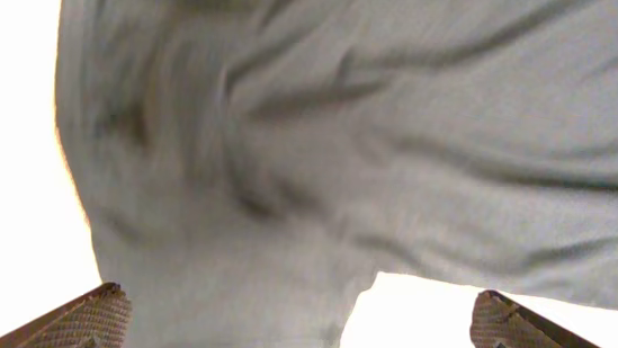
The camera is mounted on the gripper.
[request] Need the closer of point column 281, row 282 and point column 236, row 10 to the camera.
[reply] point column 236, row 10
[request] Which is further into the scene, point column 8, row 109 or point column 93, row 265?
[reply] point column 93, row 265
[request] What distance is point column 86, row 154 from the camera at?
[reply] 0.197 meters
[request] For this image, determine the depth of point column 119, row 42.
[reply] 0.177 meters
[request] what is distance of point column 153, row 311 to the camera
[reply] 0.242 meters
